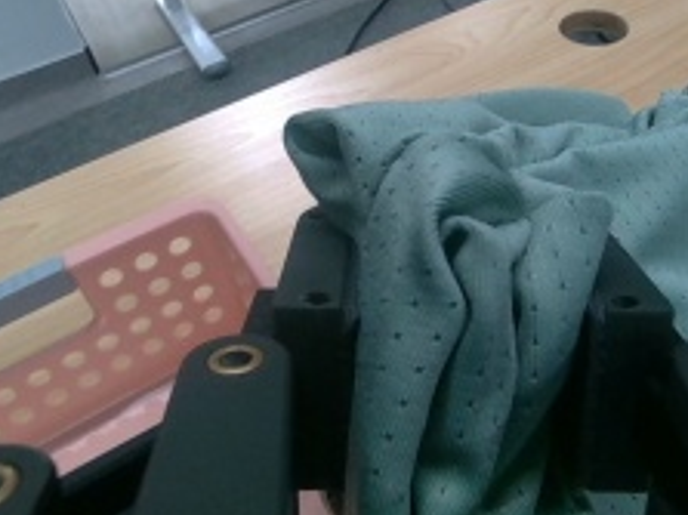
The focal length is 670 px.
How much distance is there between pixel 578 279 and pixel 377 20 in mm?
1788

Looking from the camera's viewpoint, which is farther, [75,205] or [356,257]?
[75,205]

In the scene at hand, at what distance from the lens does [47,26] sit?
164.1 cm

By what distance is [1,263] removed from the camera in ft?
1.310

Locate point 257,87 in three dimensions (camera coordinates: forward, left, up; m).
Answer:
(1.620, 0.208, 0.414)

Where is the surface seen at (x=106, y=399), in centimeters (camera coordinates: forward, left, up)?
(31.6, 10.7, -6.4)

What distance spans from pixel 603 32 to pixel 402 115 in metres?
0.438

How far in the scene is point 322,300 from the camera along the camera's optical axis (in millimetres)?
80

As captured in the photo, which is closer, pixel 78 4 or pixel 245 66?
pixel 245 66

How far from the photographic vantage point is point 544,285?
0.079 m

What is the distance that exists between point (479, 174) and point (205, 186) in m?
0.349

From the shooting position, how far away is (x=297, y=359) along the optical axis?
0.254ft

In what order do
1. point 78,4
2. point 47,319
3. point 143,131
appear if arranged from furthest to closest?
point 78,4 → point 143,131 → point 47,319

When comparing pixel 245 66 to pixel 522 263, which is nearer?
pixel 522 263

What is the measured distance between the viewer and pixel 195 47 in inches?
67.31

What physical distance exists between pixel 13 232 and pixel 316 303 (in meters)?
0.389

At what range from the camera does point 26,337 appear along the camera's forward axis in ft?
1.171

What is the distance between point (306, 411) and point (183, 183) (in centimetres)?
36.2

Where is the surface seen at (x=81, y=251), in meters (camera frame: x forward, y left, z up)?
(0.275, 0.104, 0.003)

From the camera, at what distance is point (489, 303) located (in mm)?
79

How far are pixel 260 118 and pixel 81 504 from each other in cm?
40.7

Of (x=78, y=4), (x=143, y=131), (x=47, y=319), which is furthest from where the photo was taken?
(x=78, y=4)

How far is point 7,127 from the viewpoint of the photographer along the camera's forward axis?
1.642 metres
